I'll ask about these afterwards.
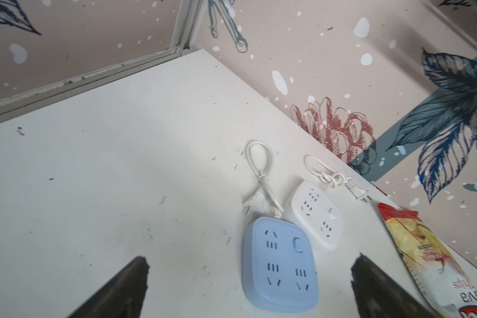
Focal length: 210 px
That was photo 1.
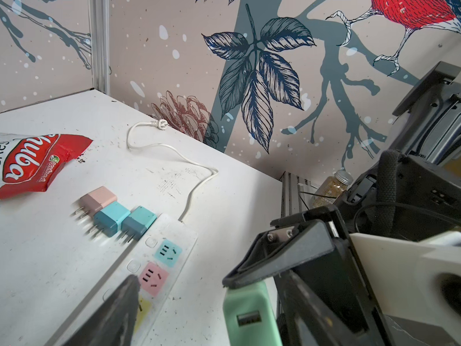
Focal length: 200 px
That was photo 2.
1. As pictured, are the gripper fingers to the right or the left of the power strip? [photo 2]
right
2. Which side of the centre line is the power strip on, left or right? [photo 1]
right
